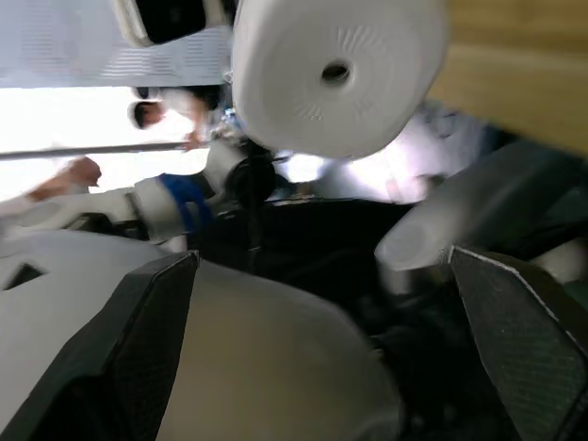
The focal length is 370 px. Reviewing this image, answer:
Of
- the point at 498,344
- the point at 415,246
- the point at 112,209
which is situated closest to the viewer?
the point at 498,344

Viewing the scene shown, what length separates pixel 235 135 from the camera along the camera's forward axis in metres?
0.339

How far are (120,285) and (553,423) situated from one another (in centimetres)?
8.5

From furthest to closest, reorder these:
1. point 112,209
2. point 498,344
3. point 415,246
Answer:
point 415,246, point 112,209, point 498,344

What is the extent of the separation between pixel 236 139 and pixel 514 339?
0.996 ft

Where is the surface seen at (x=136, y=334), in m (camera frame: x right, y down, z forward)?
(-0.028, 0.020, 0.065)

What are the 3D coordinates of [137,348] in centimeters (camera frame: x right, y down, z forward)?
(-2.8, 2.3, 6.5)

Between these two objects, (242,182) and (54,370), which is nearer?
(54,370)

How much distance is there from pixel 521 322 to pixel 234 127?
300 millimetres

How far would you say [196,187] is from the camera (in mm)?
355

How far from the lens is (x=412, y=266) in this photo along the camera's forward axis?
42.3 centimetres

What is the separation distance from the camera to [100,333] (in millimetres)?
64

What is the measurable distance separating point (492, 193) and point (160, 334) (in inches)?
18.06

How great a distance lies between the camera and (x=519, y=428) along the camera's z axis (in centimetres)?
7.2

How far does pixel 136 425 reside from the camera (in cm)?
6.5

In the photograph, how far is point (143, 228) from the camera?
329 mm

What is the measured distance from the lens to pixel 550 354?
0.207 feet

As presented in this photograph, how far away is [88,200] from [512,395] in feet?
1.098

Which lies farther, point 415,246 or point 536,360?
point 415,246

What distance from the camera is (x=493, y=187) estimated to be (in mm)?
447

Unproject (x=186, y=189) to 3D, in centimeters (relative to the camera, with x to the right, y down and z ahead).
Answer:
(-10.2, -2.9, 35.1)

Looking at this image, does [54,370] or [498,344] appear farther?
[498,344]

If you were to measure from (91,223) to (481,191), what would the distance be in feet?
1.388
